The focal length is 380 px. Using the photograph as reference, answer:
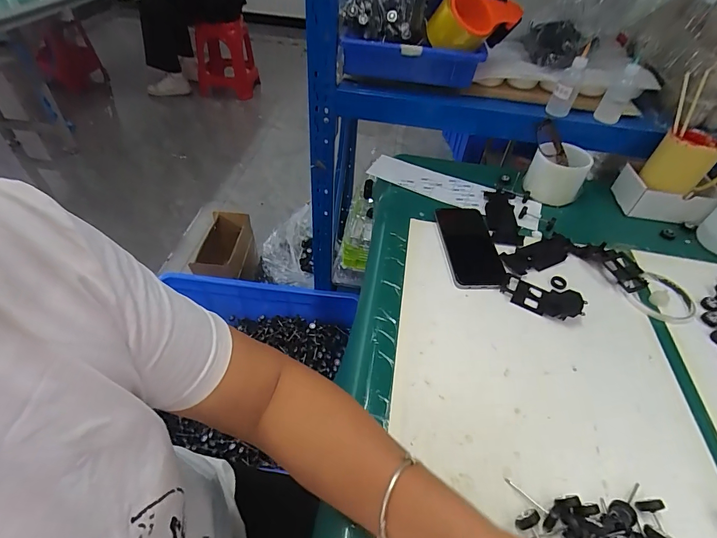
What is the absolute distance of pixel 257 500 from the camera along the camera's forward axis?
20.12 inches

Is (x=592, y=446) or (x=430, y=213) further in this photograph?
(x=430, y=213)

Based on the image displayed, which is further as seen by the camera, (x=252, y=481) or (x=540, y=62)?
(x=540, y=62)

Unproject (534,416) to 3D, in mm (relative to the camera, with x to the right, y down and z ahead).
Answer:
(181, 152, 386)

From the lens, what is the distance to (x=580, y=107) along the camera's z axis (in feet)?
2.162

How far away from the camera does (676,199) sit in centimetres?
60.3

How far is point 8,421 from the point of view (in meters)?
0.163

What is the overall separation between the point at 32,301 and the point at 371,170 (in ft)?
1.811

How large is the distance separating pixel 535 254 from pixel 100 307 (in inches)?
20.67

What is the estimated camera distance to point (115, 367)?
0.675 feet

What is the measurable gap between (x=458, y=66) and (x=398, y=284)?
0.401 meters

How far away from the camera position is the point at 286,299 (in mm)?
1076

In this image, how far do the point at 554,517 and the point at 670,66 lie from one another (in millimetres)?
748

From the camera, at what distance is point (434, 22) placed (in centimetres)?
59.9

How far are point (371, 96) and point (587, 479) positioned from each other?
0.637 meters

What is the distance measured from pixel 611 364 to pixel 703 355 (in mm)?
128

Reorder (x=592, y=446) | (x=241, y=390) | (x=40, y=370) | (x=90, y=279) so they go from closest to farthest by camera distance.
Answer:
1. (x=40, y=370)
2. (x=90, y=279)
3. (x=241, y=390)
4. (x=592, y=446)

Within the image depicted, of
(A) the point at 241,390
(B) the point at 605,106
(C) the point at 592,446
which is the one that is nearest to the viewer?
(A) the point at 241,390

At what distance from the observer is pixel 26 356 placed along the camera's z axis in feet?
0.567

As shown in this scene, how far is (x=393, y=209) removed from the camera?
610mm

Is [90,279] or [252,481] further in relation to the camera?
[252,481]

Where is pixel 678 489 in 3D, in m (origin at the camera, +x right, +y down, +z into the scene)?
(0.293, 0.202, 0.344)

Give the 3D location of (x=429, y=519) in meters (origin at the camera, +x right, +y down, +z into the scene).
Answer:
(0.048, 0.168, 0.253)
